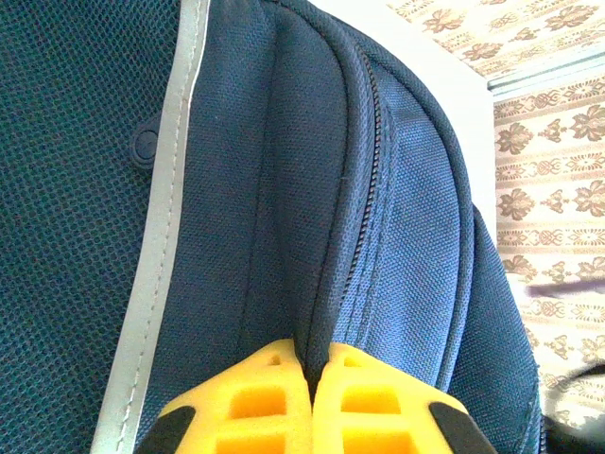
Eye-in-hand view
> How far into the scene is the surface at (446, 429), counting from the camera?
About 5.6 centimeters
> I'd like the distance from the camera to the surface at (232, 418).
About 6.3 centimeters
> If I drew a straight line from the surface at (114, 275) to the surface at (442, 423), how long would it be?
About 9.6 centimeters
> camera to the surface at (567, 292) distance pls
About 69.1 centimeters
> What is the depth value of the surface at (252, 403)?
About 7.2 centimeters
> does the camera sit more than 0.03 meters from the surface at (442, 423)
Yes
